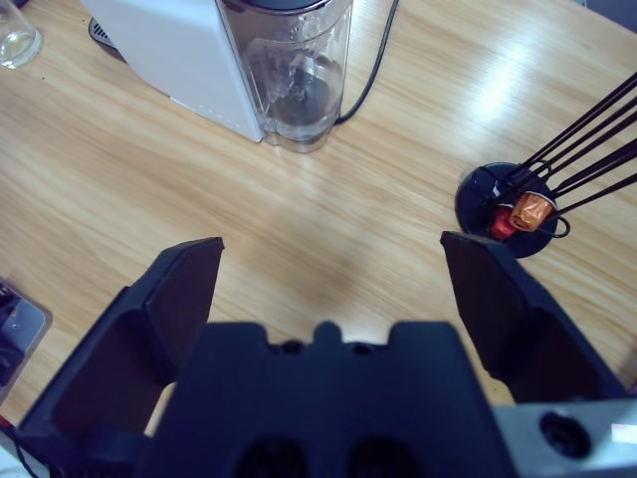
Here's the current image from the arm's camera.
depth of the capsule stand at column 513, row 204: 29.0 cm
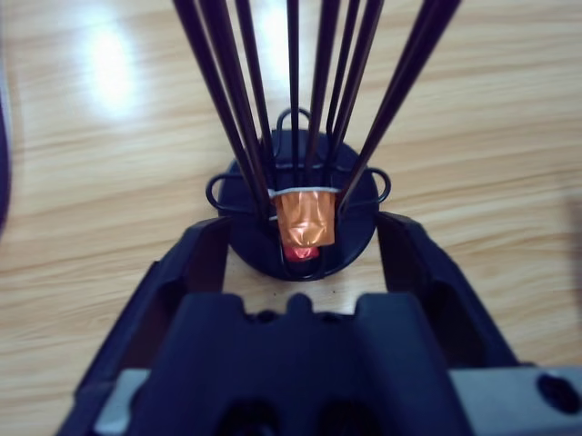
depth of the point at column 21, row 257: 18.0 cm
